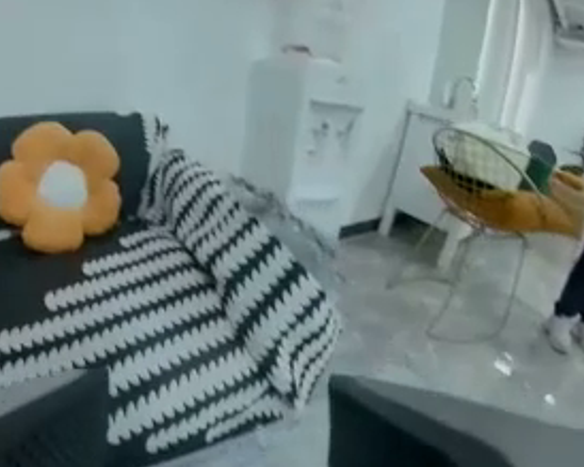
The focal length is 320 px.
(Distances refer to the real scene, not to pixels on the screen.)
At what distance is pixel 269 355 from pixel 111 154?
0.604 metres

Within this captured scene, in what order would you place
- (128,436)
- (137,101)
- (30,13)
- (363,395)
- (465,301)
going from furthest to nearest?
(465,301)
(137,101)
(30,13)
(128,436)
(363,395)

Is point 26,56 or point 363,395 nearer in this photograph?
point 363,395

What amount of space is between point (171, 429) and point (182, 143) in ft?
2.750

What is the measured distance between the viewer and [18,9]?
19.94 inches

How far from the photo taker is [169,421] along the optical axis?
42.8 cm

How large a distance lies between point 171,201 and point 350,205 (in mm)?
1257

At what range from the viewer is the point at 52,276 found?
536 mm

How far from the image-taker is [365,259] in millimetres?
1812

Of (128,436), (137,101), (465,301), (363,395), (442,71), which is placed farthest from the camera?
(442,71)

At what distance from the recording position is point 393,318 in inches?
54.99

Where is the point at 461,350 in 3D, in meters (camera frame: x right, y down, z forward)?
(0.709, 0.475, 1.295)

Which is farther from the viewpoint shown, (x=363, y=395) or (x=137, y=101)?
(x=137, y=101)

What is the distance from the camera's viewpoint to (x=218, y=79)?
0.985 meters

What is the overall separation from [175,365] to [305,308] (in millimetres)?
225

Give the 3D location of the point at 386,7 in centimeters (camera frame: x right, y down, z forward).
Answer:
(50.5, -107.4, 140.9)

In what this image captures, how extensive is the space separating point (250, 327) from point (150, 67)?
0.778 m

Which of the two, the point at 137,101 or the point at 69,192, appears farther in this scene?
the point at 137,101

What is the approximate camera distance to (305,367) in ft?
2.013

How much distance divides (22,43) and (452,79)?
2.570 metres

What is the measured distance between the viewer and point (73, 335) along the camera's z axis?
17.21 inches

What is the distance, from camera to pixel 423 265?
6.229 feet

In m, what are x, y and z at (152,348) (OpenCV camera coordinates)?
(-0.215, 0.187, 0.471)
